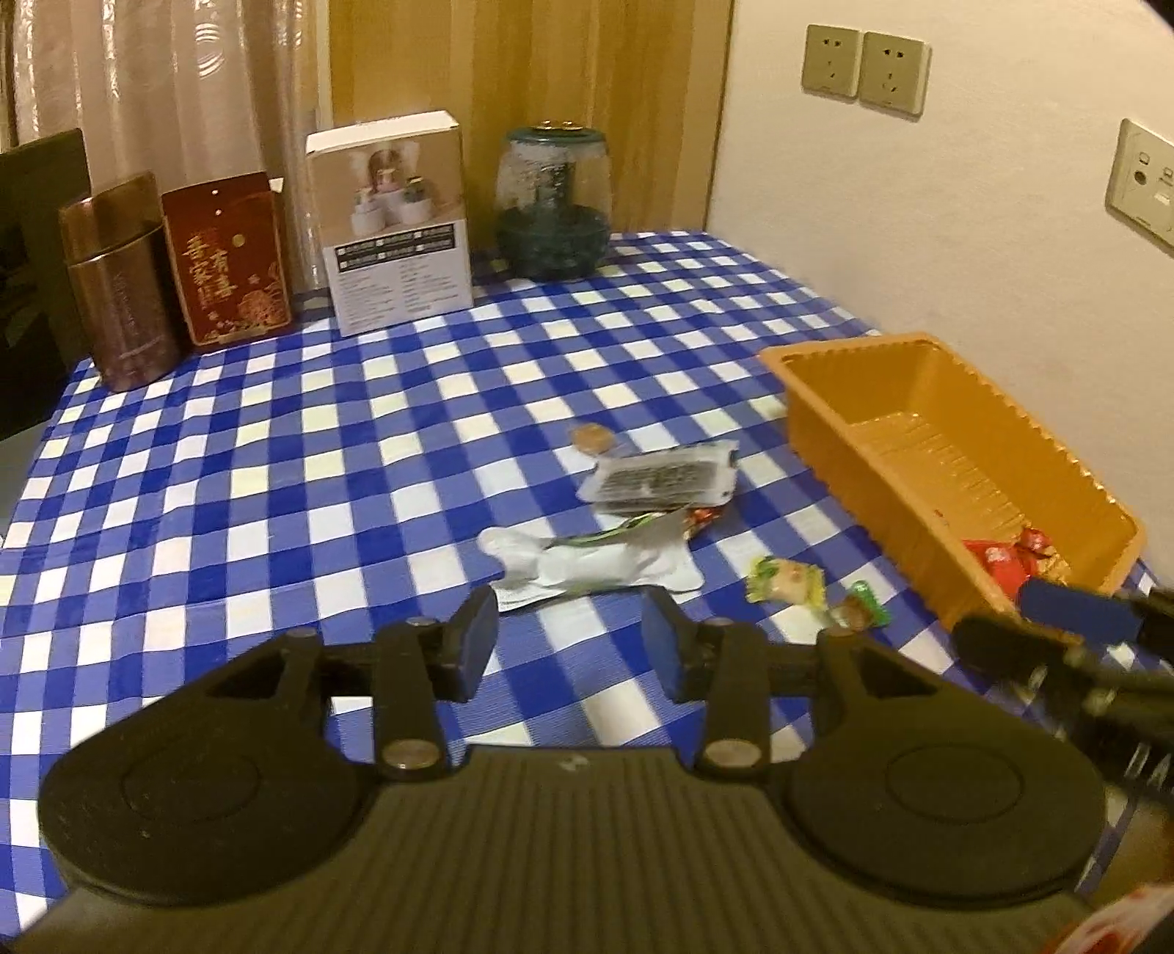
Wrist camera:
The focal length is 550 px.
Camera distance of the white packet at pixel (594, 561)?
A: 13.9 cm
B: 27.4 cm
B
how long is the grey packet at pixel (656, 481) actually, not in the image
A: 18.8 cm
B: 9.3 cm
B
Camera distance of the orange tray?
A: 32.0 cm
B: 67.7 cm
A
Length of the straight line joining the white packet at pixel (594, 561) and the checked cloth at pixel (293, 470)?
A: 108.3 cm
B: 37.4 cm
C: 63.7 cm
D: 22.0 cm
D
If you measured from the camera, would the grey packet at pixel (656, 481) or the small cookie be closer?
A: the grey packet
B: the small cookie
A
